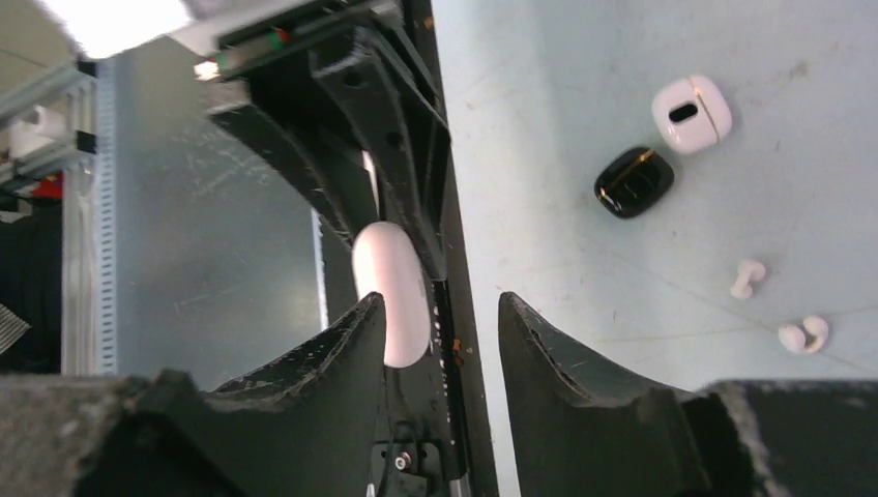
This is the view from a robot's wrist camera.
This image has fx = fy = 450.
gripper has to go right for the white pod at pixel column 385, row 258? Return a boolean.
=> False
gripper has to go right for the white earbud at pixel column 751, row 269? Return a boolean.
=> True
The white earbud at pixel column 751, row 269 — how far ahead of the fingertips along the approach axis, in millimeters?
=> It's 98 mm.
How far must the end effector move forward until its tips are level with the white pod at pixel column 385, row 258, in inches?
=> 1.6 in.
